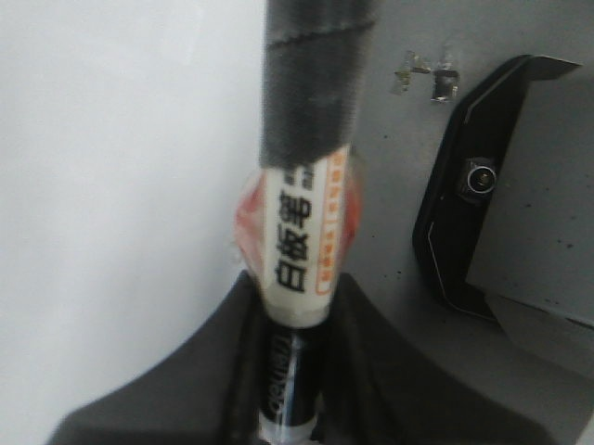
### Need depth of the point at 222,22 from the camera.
295 mm from the camera.

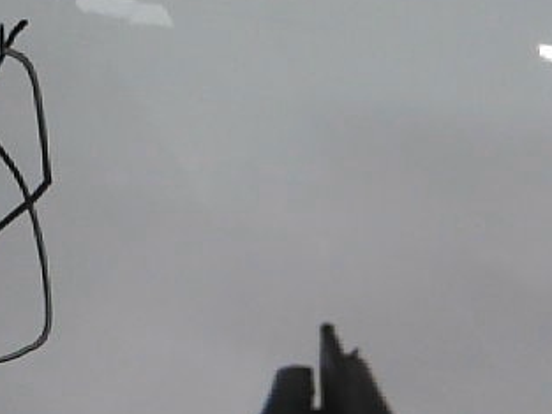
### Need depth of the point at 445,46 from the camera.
330 mm from the camera.

